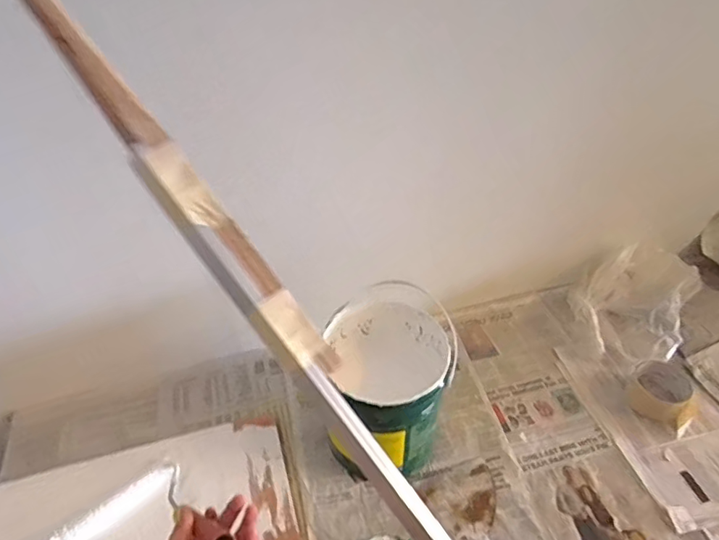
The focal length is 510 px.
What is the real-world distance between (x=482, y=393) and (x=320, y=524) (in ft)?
1.080

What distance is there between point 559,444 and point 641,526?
143 millimetres

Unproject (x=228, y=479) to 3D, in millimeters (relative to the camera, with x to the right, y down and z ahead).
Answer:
(-188, 300, 732)

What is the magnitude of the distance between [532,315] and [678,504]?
37.5cm

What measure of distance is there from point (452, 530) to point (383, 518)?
0.307ft

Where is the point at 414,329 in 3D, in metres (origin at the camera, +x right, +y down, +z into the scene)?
(0.080, 0.087, 0.756)

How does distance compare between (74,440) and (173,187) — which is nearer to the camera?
(173,187)

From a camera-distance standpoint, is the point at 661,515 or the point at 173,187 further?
the point at 661,515

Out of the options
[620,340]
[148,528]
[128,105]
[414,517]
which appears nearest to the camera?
[414,517]

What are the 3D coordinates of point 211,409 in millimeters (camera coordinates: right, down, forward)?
(-245, 231, 842)

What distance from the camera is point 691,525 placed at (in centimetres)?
70.1

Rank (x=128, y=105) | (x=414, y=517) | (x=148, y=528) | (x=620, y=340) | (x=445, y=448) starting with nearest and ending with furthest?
(x=414, y=517)
(x=128, y=105)
(x=148, y=528)
(x=445, y=448)
(x=620, y=340)

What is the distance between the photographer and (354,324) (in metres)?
0.760

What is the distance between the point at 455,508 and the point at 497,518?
0.190ft

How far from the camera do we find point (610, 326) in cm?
90.7

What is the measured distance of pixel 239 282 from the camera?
33.2 cm

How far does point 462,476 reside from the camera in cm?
74.8

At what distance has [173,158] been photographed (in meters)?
0.344

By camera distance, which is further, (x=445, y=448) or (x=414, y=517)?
(x=445, y=448)

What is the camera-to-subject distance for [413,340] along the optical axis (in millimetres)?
757

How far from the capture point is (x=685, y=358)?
90.4 centimetres

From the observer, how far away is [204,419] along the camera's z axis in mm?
831

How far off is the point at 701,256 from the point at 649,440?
18.07 inches
